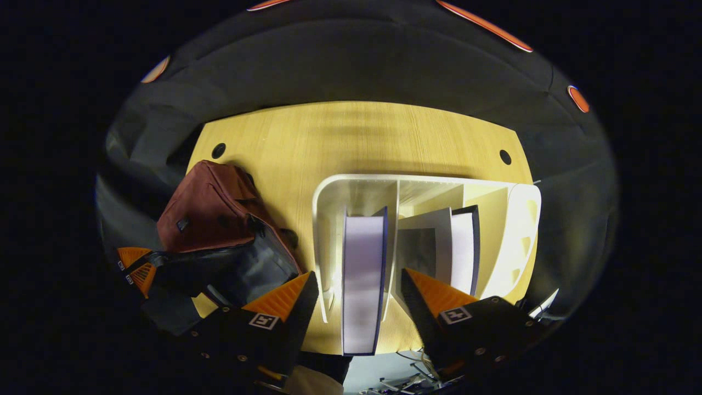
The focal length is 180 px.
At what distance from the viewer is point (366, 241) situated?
0.377 ft

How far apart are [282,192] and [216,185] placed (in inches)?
5.75

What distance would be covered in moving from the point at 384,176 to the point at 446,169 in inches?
10.76

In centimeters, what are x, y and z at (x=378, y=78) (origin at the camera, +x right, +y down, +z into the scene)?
(5.1, -27.5, 26.0)

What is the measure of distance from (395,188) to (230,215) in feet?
0.90

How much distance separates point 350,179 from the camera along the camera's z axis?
0.17 metres

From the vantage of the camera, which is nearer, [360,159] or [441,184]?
[441,184]

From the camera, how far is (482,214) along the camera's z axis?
0.716ft

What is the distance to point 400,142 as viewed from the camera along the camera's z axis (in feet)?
1.21

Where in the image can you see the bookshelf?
(329,219)

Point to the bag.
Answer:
(209,208)

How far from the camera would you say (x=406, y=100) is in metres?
0.35

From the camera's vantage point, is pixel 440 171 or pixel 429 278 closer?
pixel 429 278

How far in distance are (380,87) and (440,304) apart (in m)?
0.41

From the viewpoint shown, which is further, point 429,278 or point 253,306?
point 429,278

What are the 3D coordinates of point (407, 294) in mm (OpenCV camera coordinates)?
(46, 86, 120)

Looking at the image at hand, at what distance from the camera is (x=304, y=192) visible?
0.36 meters

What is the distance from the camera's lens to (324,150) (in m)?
0.37

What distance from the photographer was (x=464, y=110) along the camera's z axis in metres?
0.35
